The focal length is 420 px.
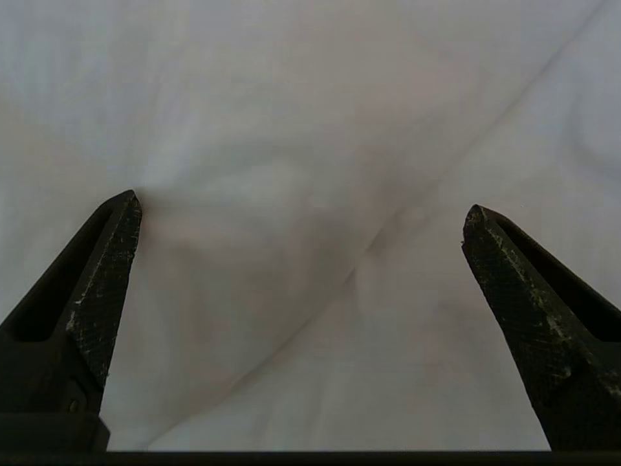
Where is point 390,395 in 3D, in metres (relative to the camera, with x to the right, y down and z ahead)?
(0.029, 0.061, 0.160)

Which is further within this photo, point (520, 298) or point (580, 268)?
point (580, 268)

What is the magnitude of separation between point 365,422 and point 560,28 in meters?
0.176

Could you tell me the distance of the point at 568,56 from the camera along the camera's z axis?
0.173m

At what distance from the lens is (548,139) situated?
16.6 centimetres

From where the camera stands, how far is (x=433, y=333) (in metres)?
0.160

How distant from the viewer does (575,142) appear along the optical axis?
6.41 inches

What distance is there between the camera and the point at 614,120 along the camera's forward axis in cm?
16.0

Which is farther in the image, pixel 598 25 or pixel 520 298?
pixel 598 25

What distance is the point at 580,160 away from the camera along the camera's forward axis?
160 millimetres

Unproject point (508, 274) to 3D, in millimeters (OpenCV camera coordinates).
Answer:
(47, 10, 105)

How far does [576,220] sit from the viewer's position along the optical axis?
0.506 ft

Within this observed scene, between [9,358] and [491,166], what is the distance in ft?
0.546

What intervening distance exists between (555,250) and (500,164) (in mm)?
38

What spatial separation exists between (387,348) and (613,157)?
4.16 inches

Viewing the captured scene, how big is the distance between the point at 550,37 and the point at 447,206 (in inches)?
3.27

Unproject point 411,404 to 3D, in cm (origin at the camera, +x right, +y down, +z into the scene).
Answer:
(3.7, 6.4, 15.8)

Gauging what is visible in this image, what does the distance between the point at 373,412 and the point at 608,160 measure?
0.409 ft

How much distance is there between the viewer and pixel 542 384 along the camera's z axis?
92 mm

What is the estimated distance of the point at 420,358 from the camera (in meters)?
0.160

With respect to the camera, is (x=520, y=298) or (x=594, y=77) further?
(x=594, y=77)
